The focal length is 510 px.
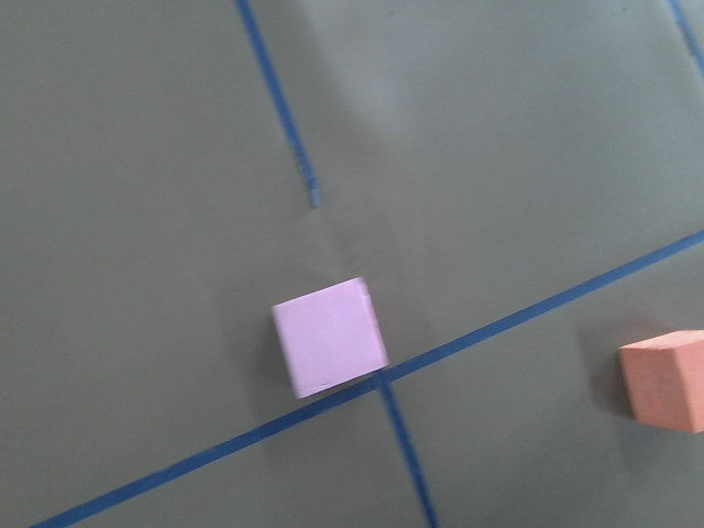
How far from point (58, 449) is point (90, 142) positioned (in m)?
0.216

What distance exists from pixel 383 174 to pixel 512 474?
0.255 meters

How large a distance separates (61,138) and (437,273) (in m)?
0.300

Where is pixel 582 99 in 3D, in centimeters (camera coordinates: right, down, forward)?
(20.8, -15.1, 46.2)

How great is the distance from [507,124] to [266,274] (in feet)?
0.801

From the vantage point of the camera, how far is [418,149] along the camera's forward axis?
0.425 metres

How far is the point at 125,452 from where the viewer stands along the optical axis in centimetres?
34.7

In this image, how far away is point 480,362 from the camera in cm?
40.4

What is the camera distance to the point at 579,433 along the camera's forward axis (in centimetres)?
40.8

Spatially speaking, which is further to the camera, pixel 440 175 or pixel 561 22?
pixel 561 22

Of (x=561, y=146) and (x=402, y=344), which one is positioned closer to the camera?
(x=402, y=344)

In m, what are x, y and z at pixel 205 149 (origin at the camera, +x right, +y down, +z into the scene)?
(-0.112, -0.090, 0.391)

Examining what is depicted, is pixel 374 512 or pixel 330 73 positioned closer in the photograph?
pixel 374 512

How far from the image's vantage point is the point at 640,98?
474 millimetres

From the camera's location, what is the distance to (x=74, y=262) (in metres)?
0.361

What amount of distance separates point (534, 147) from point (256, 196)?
0.794 ft

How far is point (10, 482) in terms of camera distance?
13.04 inches

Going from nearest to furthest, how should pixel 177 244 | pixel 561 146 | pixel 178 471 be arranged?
pixel 178 471
pixel 177 244
pixel 561 146

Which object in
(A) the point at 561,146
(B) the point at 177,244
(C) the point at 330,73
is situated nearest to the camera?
(B) the point at 177,244

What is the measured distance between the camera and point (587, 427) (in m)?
0.410

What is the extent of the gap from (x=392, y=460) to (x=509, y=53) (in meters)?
0.360

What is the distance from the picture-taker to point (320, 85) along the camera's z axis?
417 mm

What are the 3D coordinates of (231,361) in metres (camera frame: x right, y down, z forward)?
(-0.087, 0.068, 0.369)
